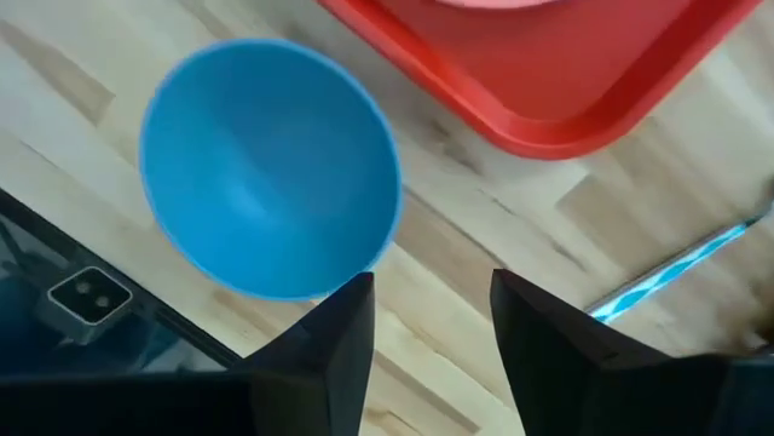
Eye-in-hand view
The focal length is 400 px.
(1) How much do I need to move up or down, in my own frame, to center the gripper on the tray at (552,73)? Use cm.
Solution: Looks like 5.4 centimeters up.
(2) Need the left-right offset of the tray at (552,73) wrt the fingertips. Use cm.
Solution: Looks like 8.8 centimeters to the right.
